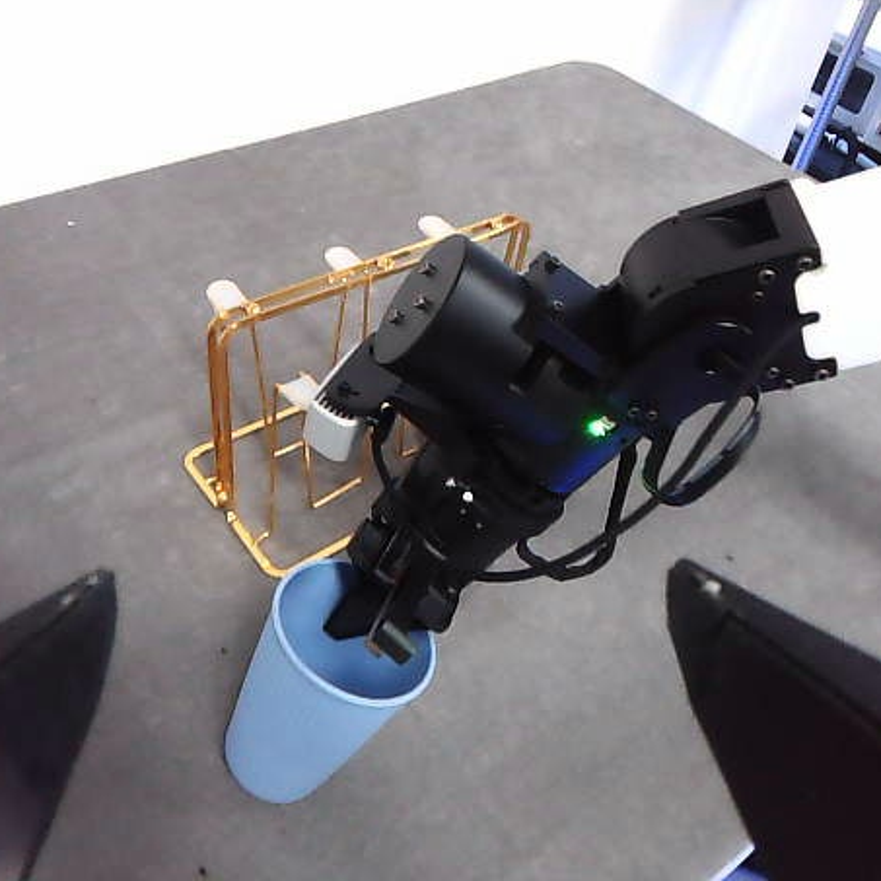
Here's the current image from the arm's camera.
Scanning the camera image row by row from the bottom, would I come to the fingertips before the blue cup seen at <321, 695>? no
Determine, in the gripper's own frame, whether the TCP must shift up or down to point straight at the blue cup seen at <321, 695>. down
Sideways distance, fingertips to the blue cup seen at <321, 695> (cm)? left by 3.0 centimeters
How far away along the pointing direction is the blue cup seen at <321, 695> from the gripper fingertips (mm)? 194 millimeters
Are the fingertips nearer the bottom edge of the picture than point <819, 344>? yes
